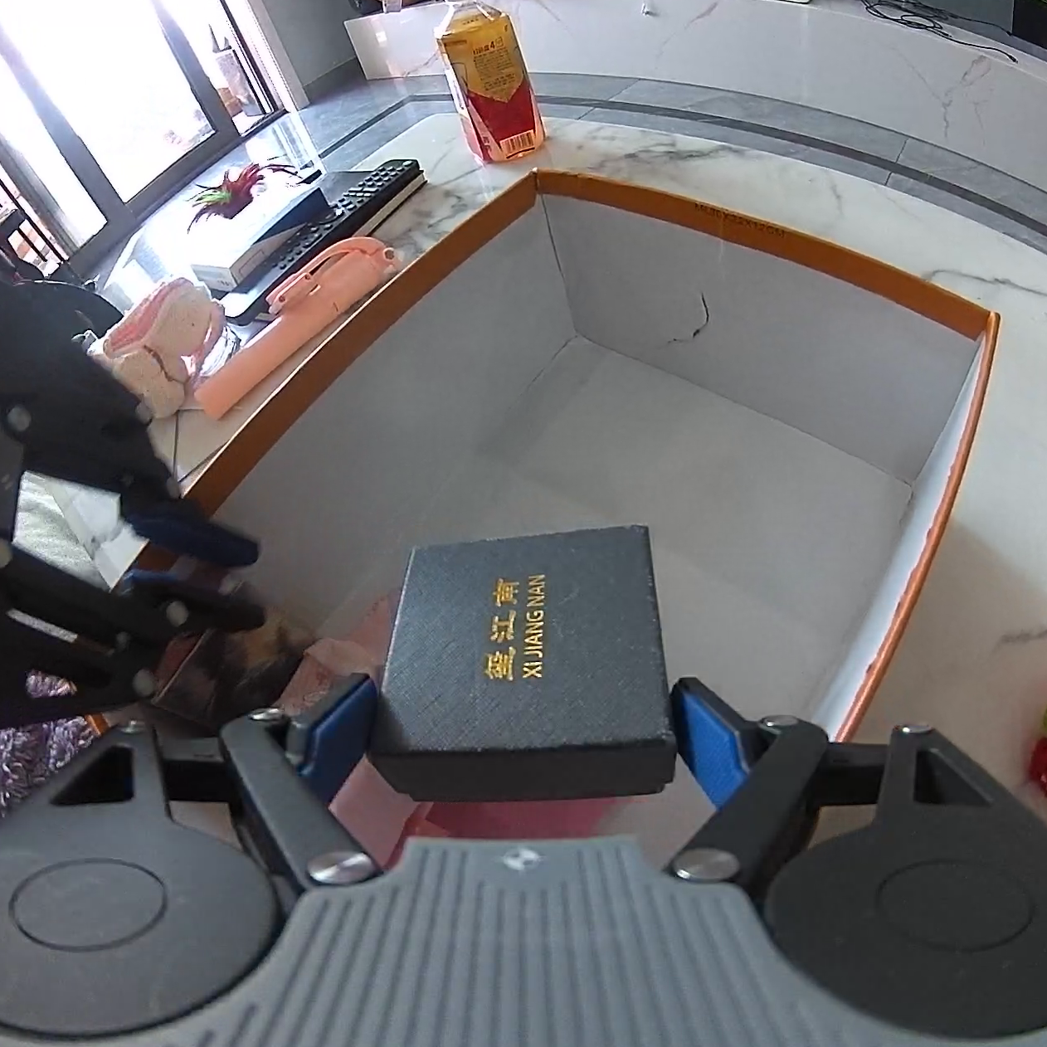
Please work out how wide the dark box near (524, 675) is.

62 mm

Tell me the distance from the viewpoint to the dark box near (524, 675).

130 mm

